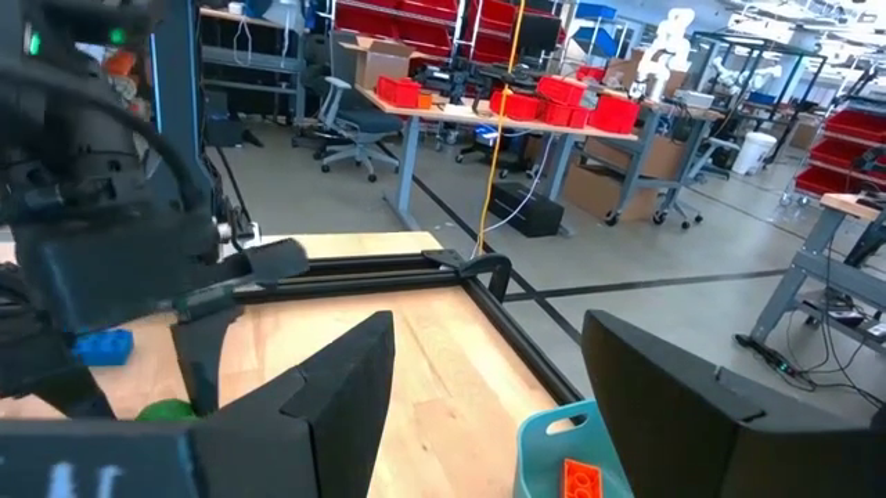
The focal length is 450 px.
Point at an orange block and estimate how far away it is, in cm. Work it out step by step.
Pixel: (583, 477)
Edge pixels: (562, 478), (601, 478)
Apparent size = 601 − 562 = 39 px
True size ≈ 3.4 cm
Distance from the camera = focal length × true size / apparent size = 450 × 3.4 / 39 = 39.2 cm
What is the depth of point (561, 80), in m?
2.73
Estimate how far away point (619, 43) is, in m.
4.48
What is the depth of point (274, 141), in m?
3.86
